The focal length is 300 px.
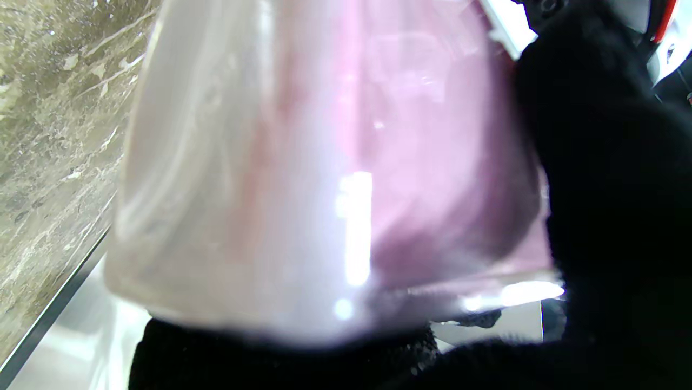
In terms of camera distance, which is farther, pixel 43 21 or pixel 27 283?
pixel 27 283

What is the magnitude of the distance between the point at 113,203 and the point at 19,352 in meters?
0.26

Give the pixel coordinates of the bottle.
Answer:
(302, 179)

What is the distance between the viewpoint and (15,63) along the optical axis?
0.548 ft

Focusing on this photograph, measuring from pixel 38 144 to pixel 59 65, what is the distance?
0.07 meters

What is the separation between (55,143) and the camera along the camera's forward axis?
237 mm

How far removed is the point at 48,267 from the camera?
344 mm

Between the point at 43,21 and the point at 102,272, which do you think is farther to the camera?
the point at 102,272

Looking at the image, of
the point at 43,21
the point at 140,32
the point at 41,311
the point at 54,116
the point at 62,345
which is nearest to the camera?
the point at 43,21

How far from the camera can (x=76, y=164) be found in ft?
0.92

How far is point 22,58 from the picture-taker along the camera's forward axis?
0.558 feet

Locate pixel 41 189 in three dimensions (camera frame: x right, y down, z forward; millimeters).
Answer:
(-256, -3, 253)

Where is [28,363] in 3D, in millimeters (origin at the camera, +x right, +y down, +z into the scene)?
(-455, 251, 425)

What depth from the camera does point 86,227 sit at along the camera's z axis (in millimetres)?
382

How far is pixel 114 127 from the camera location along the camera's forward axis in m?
0.31

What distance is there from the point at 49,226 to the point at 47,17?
0.727 feet

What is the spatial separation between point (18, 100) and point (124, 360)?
46.7 centimetres

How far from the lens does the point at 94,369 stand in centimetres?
45.7
